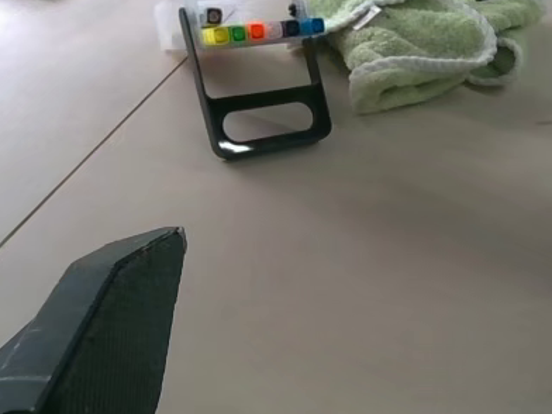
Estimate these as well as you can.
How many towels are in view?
There is one towel.

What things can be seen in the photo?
A towel, a black frame with a handle, small colourful blocks, a gripper finger

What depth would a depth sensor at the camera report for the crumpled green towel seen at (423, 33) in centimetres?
I'd say 40.5cm.

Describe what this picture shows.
A dark gripper finger reaches over a pale surface, with a black handled frame, a row of small colourful pieces and a crumpled light green cloth at the far side.

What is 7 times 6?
42

